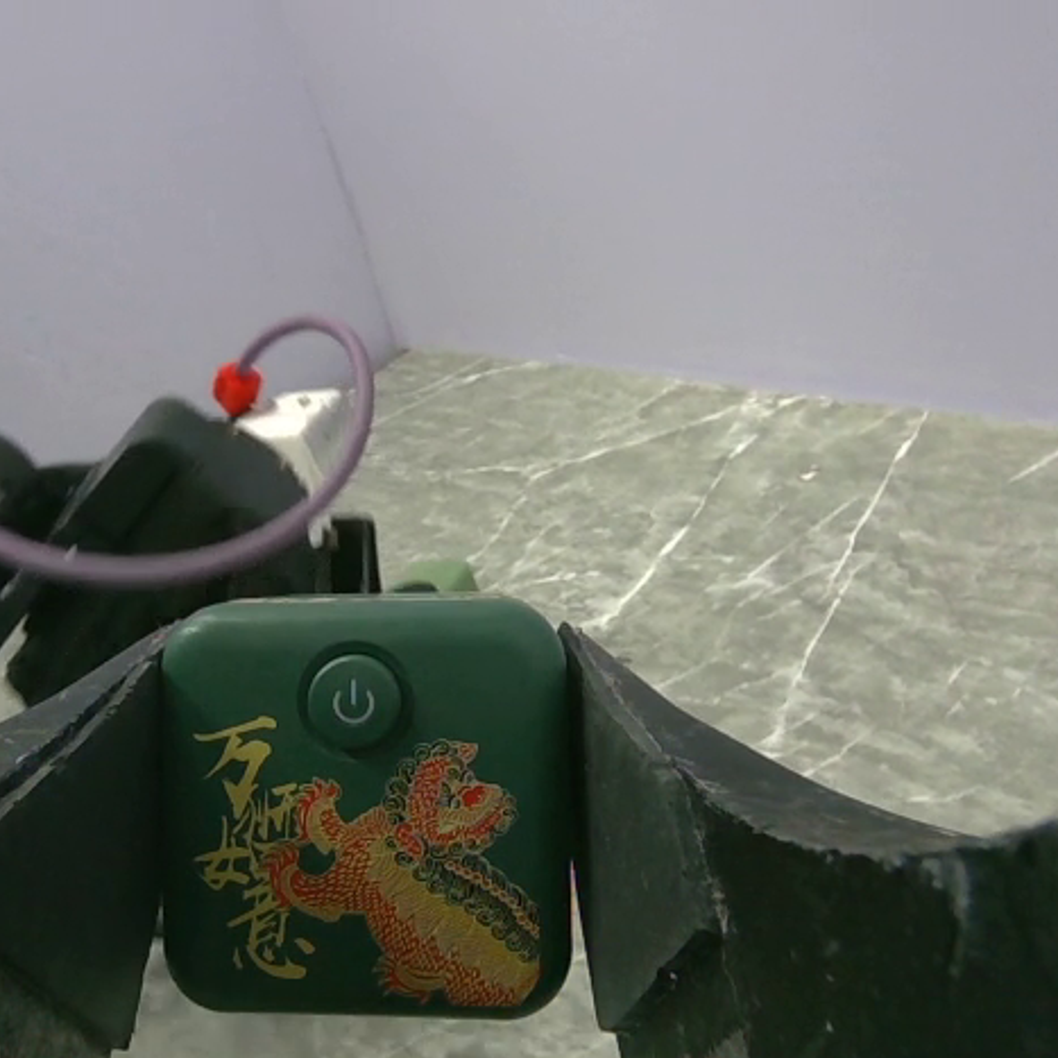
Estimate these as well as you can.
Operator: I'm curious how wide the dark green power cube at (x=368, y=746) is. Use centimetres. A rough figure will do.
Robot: The physical width of the dark green power cube at (x=368, y=746) comes out to 5 centimetres.
